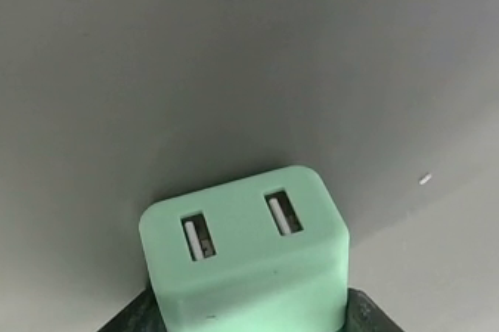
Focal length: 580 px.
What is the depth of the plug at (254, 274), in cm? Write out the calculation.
Physical size ≈ 3.8 cm
Endpoints: (159, 304), (348, 245)
Size in the image = sqrt((348 - 159)^2 + (304 - 245)^2) = 198 px
Depth = focal length * physical size / size in the image = 580 * 3.8 / 198 = 11.1 cm
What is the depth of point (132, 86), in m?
0.102
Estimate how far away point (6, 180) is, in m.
0.107
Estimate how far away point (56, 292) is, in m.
0.135
